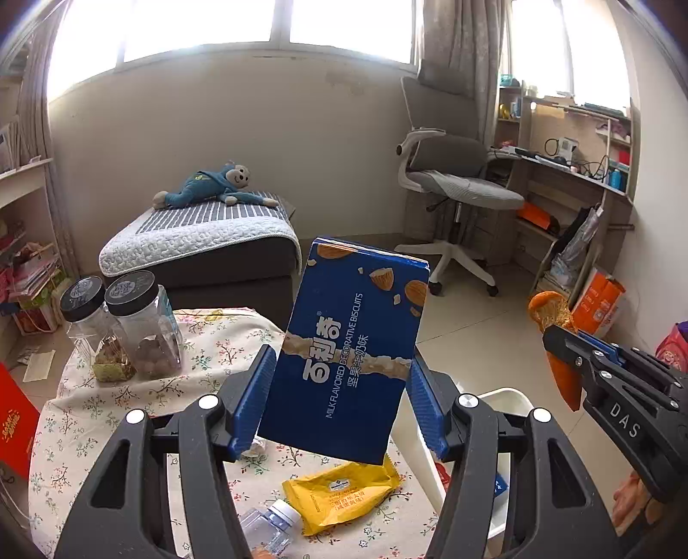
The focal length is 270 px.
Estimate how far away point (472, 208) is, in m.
1.359
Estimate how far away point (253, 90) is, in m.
0.873
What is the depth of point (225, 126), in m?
0.914
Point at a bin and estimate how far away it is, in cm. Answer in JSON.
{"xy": [511, 396], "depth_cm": 35.5}
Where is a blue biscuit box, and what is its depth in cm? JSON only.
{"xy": [348, 343], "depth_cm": 10.4}
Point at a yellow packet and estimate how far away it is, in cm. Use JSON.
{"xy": [344, 490], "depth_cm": 23.3}
